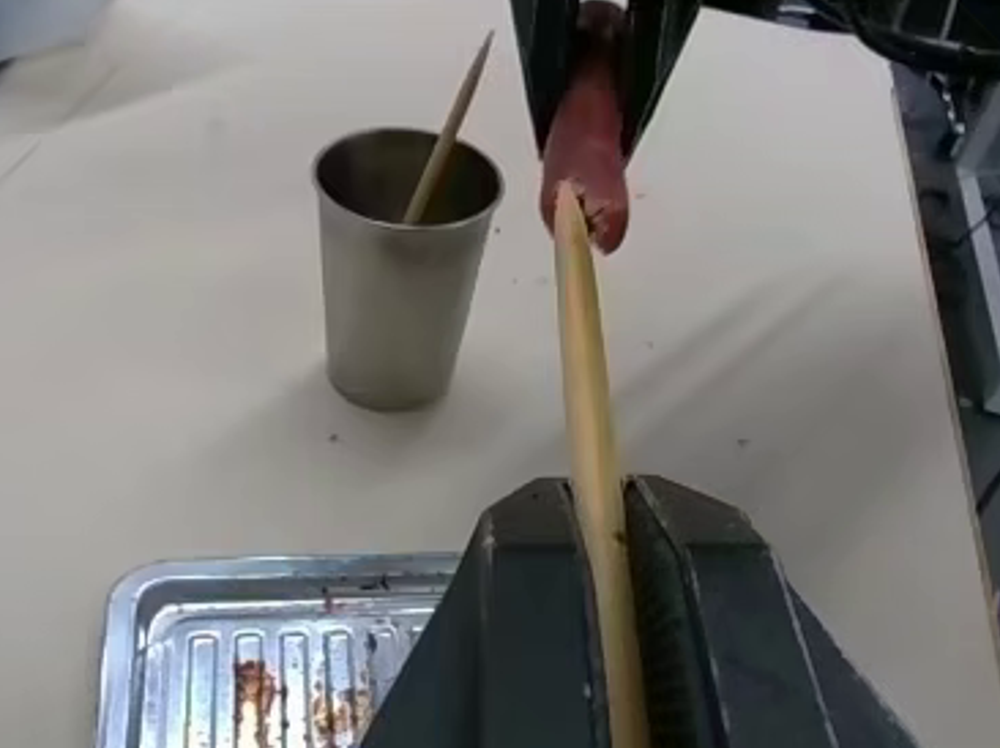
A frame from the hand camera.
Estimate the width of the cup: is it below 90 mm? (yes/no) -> yes
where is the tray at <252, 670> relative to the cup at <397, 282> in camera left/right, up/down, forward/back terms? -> left by 34 mm, then down by 112 mm, then back by 46 mm
